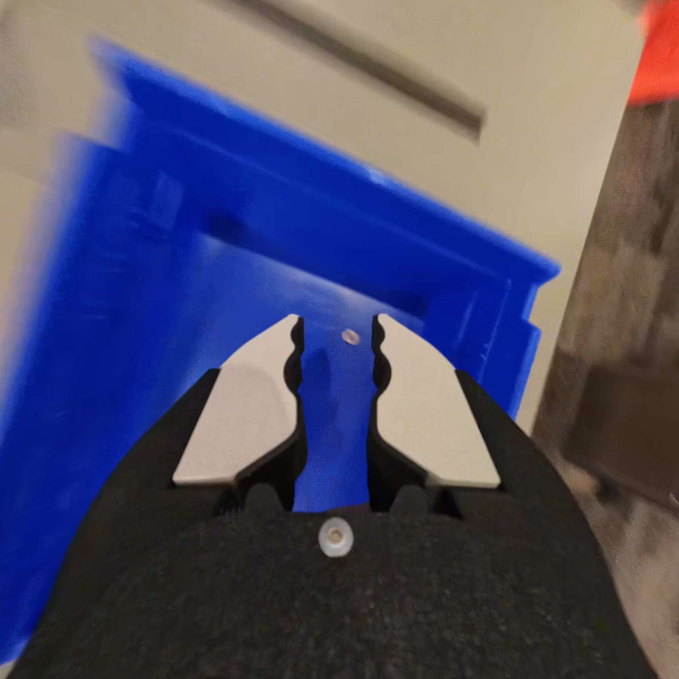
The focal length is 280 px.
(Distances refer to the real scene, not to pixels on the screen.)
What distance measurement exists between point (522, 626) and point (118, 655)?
0.055 metres

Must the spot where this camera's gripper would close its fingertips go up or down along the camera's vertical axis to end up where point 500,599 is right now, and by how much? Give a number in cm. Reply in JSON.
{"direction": "down", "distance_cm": 4.8}

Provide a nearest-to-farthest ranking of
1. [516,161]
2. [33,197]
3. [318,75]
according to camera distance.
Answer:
[33,197] → [318,75] → [516,161]

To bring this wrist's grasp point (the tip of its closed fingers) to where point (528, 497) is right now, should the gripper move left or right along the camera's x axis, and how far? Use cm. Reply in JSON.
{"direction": "right", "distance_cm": 4.0}

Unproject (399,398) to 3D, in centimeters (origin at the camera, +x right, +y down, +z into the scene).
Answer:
(1.7, 1.7, 8.2)

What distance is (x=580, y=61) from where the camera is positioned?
10.28 inches

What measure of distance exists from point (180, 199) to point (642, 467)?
4.453 feet

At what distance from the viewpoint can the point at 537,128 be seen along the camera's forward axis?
0.843 ft

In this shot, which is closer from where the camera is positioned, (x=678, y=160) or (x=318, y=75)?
(x=318, y=75)

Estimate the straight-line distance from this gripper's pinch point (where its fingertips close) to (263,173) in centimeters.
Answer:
8.4

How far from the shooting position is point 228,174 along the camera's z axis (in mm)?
154

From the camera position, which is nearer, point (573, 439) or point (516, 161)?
point (516, 161)

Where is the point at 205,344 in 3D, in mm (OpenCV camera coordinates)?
(-99, 4, 210)

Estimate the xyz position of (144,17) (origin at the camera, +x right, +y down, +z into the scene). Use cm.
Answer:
(-13.3, -21.9, 19.4)

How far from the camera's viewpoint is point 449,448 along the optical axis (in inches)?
2.69

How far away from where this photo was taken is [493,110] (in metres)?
0.248

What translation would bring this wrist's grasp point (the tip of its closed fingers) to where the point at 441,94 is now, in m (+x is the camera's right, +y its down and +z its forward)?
(0.086, -0.195, 0.095)

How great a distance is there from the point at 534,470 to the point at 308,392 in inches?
6.94

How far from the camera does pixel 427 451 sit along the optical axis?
0.222 ft

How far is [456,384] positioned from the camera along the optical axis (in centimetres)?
8.7

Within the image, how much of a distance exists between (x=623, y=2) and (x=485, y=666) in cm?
49.1

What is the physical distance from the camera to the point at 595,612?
44 mm

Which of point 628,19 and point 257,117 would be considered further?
point 628,19

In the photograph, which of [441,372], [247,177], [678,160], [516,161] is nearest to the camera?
[441,372]

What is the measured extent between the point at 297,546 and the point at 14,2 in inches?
13.52

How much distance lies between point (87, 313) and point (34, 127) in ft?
0.540

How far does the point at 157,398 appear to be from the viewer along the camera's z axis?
0.205 m
